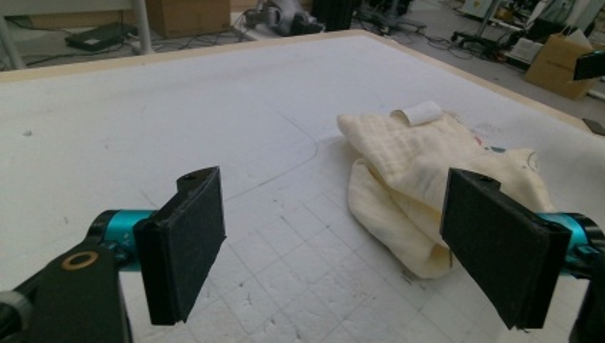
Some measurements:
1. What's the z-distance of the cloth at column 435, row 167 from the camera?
17.5 centimeters
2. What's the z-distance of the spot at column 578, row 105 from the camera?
235.3 centimeters
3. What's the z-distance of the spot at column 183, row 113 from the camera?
28.1 centimeters
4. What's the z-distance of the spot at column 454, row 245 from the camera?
9.5 centimeters
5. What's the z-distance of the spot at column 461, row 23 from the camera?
386.7 centimeters
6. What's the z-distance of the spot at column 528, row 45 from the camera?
274.2 centimeters
